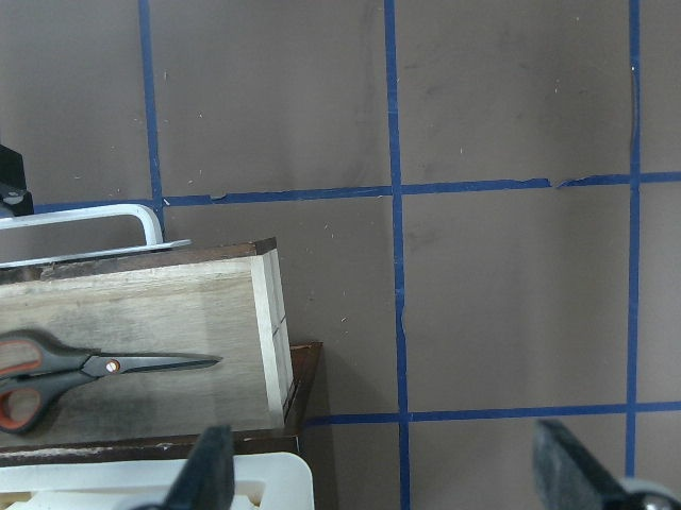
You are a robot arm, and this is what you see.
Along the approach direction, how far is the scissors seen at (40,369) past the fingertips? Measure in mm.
204 millimetres more.
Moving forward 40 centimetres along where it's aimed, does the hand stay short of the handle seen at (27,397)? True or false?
false
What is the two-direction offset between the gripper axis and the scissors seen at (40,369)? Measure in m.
The gripper should go 0.241 metres to the left and 0.049 metres down.
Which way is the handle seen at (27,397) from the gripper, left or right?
Left, that's it.
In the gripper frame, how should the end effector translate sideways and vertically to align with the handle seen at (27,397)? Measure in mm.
The in-plane displacement from the gripper axis to the handle seen at (27,397) amounts to 255 millimetres to the left and 72 millimetres down.
